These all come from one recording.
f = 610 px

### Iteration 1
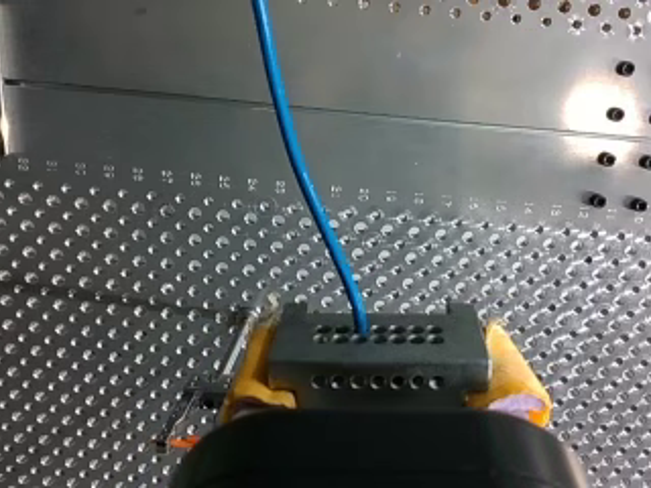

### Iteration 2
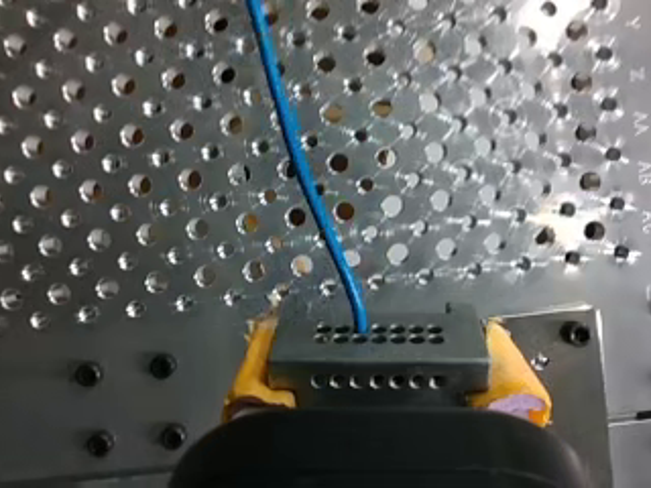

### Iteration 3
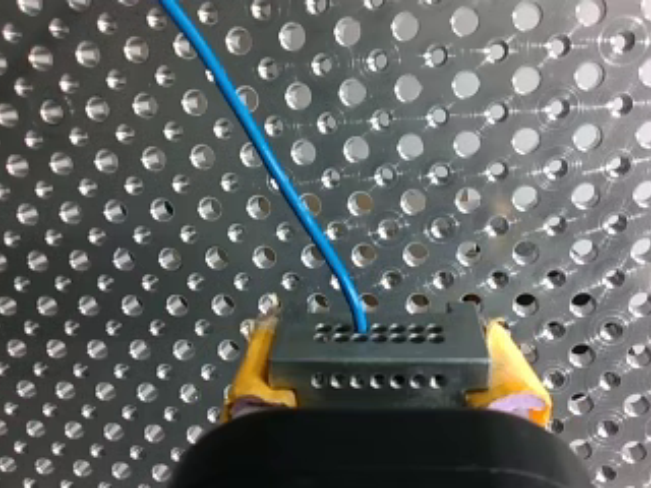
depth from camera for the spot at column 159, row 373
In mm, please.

About 270mm from the camera.

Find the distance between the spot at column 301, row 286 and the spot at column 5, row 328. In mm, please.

I'd say 139mm.

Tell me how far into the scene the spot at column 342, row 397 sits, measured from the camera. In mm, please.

Around 120mm.

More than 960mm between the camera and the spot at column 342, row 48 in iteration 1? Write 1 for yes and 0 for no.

0

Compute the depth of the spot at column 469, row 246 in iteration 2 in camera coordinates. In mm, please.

It's roughly 247mm from the lens.

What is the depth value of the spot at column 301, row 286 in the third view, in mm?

243mm, roughly.

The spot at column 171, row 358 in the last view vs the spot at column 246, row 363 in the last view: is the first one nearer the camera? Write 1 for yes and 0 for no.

0

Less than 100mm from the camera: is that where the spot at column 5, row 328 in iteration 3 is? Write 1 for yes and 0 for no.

0

